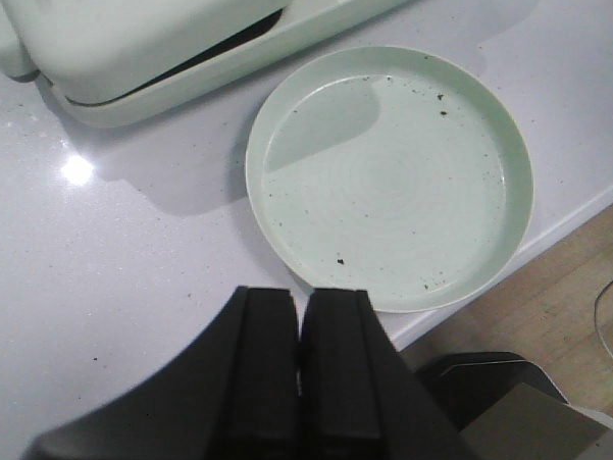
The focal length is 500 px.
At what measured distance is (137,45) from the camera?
0.250m

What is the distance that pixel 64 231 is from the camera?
313 millimetres

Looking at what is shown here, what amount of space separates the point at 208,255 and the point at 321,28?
16.2cm

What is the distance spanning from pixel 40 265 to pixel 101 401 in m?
0.090

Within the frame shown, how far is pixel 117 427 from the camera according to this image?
0.217ft

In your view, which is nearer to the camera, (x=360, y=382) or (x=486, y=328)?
(x=360, y=382)

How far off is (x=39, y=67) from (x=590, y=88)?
1.181ft

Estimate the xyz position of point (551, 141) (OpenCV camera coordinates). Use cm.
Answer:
(17.0, -6.2, 35.0)

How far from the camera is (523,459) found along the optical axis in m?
0.669

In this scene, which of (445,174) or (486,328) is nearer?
(445,174)

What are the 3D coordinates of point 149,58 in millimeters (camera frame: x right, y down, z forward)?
(-82, -89, 259)

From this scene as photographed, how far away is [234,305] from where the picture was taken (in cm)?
10.4

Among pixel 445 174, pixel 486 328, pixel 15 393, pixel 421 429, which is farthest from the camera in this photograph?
pixel 486 328

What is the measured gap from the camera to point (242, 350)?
9.0 centimetres

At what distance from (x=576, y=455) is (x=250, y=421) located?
2.204ft

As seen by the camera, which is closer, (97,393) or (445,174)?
(97,393)

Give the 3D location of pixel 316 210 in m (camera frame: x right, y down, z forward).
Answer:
(0.007, -0.013, 0.323)

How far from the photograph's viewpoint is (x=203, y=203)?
1.066 ft

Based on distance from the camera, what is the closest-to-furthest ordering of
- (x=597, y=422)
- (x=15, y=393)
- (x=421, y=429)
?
1. (x=421, y=429)
2. (x=15, y=393)
3. (x=597, y=422)

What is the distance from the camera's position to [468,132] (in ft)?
1.131

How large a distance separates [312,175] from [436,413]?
10.27 inches

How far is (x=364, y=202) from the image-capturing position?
326 mm

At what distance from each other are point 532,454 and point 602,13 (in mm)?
539
